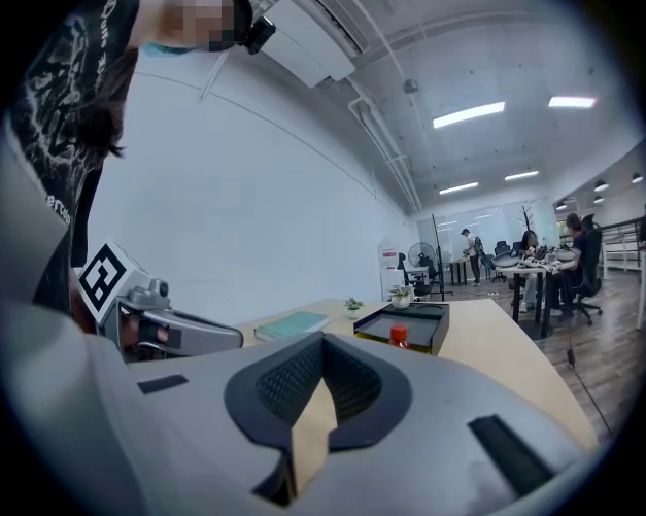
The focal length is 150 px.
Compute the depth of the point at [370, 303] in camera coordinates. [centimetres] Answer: 88.1 cm
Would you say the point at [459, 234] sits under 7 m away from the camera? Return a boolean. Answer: true
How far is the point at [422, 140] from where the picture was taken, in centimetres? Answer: 282.2 cm
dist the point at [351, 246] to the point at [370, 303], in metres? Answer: 0.905 m
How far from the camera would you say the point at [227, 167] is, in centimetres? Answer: 73.3 cm
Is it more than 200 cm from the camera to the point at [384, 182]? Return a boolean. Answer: true
